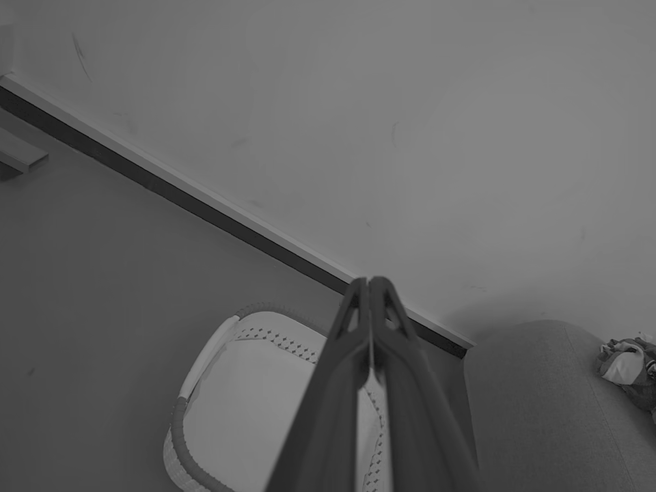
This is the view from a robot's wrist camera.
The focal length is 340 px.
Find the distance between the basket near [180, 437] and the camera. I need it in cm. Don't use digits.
Thirty-two centimetres

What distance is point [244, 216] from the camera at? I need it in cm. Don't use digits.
Sixty-nine centimetres

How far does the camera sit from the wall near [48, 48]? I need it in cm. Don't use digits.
Fifty-six centimetres

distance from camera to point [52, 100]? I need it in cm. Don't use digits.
Sixty-one centimetres

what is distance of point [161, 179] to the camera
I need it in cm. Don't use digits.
Sixty-seven centimetres

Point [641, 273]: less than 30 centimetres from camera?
No

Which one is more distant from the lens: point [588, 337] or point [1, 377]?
Point [588, 337]

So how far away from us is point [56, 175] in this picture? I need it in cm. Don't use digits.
Sixty centimetres

